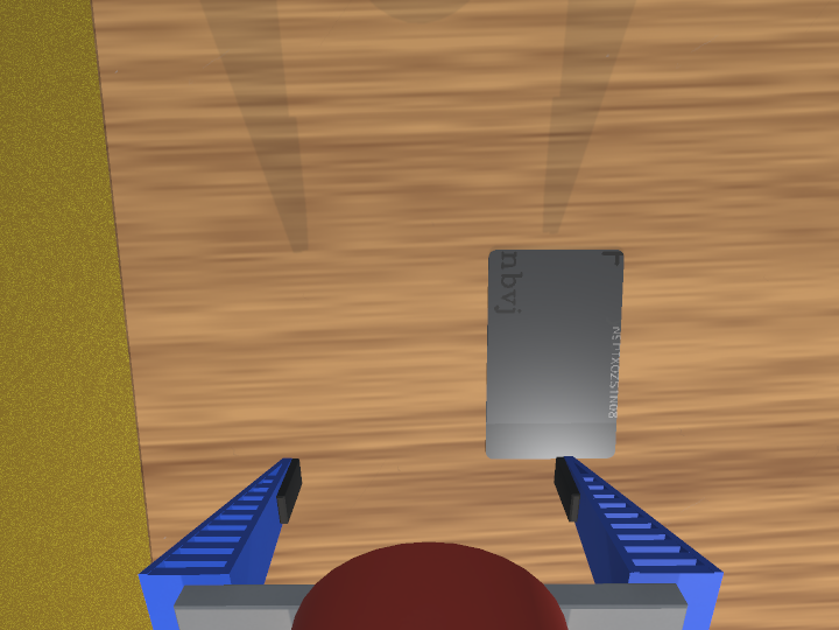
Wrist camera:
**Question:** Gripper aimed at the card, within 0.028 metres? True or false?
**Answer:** False

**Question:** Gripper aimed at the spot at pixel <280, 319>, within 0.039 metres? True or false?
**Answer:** False

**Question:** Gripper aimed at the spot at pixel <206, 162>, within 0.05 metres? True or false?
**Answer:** False

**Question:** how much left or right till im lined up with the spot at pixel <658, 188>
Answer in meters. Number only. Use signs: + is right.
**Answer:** +0.091

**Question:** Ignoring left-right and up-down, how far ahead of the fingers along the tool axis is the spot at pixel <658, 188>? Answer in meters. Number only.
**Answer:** 0.066

